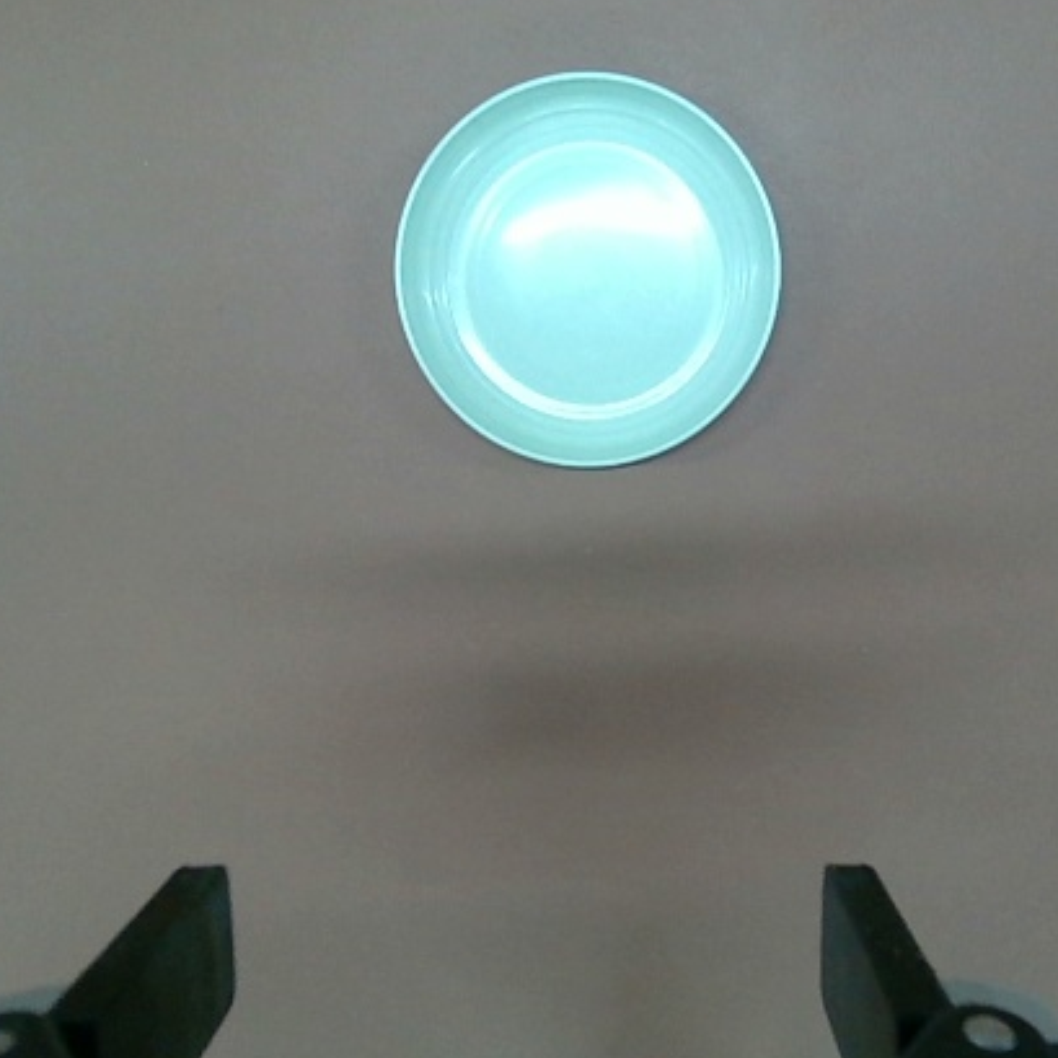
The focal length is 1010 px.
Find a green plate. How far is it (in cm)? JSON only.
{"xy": [588, 249], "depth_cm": 52.9}
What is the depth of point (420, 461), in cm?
56.0
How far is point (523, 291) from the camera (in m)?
0.534
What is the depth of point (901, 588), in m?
0.558
